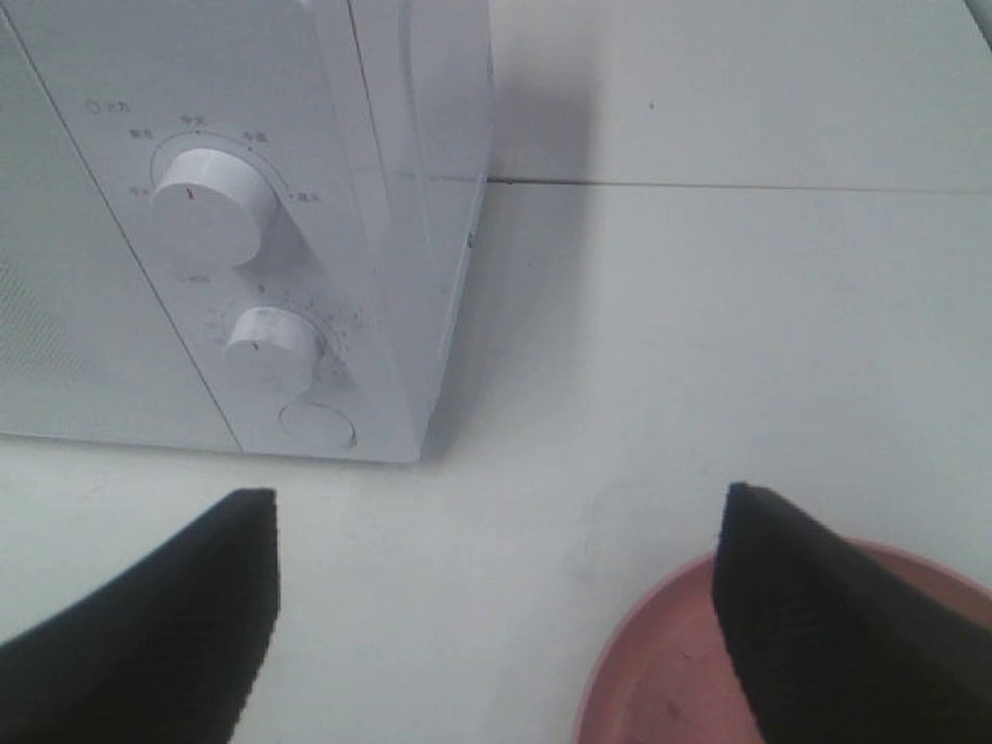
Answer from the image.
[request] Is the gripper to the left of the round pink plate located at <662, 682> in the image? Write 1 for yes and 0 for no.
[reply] 1
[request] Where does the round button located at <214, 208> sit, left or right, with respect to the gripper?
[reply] left
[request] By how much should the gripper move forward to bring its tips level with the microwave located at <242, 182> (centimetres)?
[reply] 15.7 centimetres
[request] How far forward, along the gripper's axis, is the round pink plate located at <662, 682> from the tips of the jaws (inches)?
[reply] 6.0 inches
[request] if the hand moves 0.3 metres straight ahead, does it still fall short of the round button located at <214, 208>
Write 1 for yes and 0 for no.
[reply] 0
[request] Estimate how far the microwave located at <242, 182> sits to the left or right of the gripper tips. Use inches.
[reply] left by 3.1 inches
